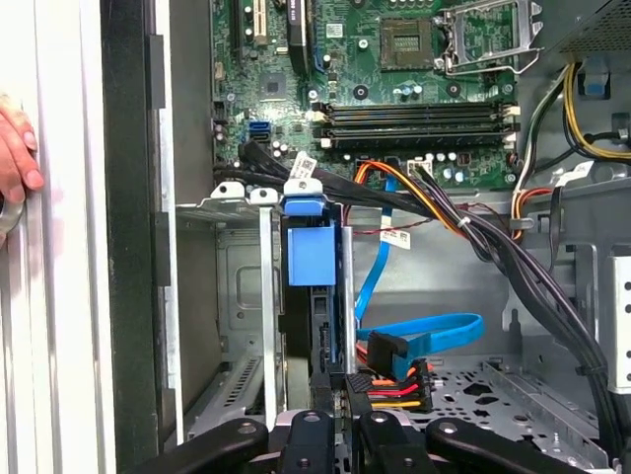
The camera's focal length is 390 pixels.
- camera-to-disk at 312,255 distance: 17.7 centimeters.
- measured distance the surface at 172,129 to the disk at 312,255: 8.2 centimeters.
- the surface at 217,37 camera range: 31.9 centimeters.
